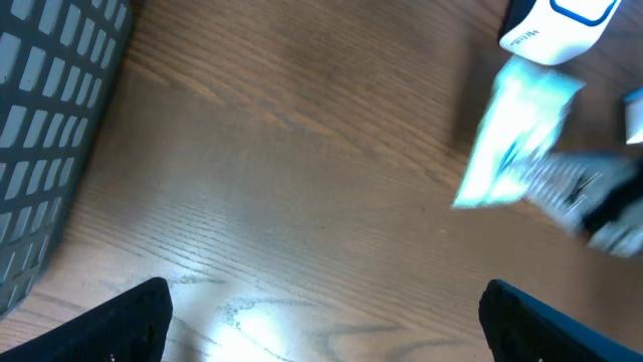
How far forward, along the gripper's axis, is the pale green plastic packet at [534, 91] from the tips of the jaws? 23.7 centimetres
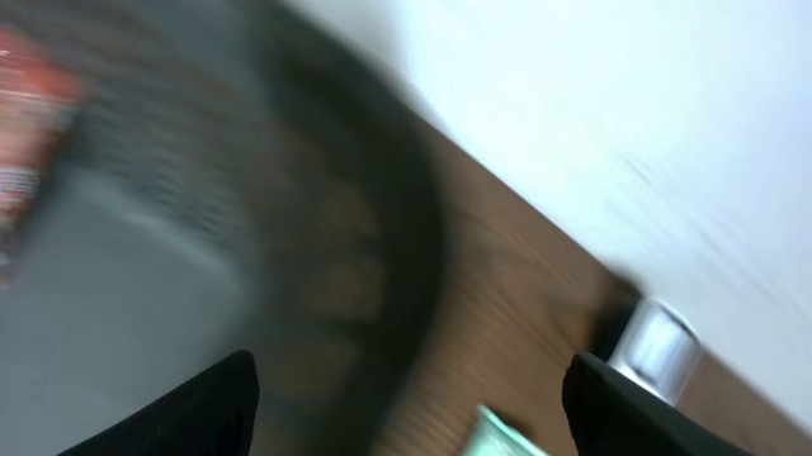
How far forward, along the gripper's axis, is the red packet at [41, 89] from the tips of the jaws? 13.2 centimetres
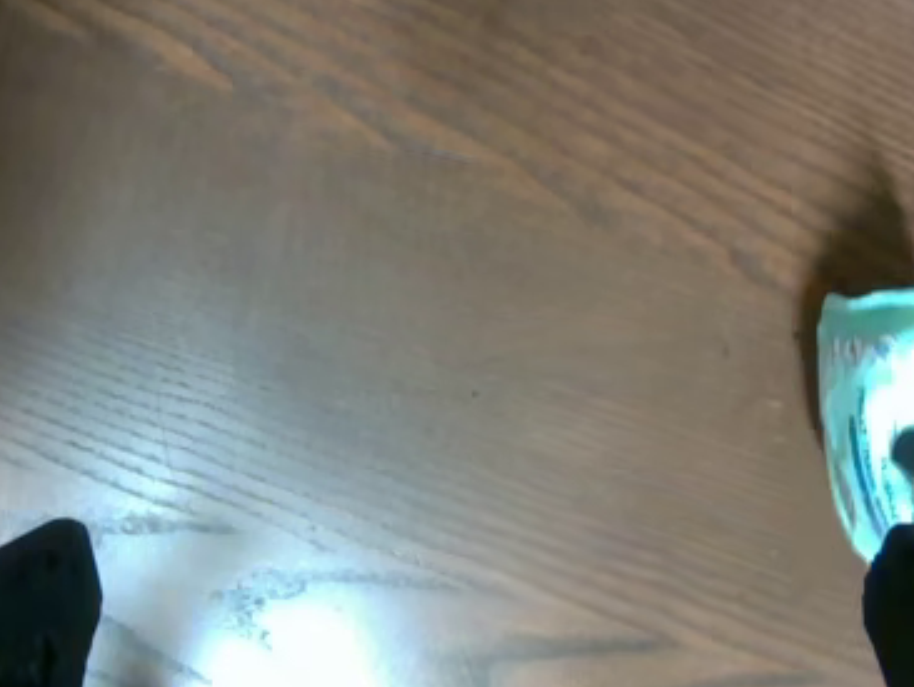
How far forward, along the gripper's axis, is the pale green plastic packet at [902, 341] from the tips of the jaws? 22.0 centimetres
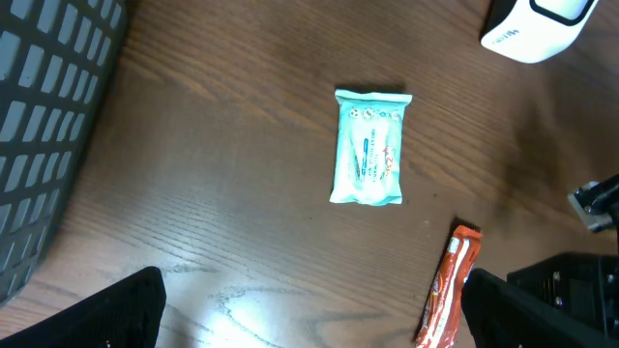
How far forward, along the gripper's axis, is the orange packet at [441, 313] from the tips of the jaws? 21.7 centimetres
